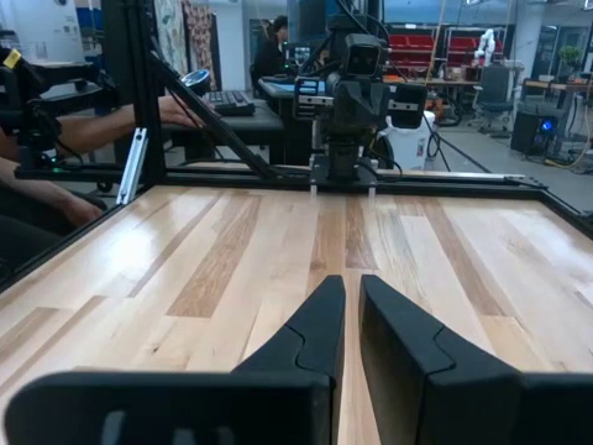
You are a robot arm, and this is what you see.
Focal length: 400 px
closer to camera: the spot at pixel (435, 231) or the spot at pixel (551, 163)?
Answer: the spot at pixel (435, 231)
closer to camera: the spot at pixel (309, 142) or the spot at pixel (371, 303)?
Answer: the spot at pixel (371, 303)
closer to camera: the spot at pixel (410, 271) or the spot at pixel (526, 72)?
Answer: the spot at pixel (410, 271)
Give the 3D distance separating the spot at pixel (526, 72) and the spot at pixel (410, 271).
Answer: 205.1 inches
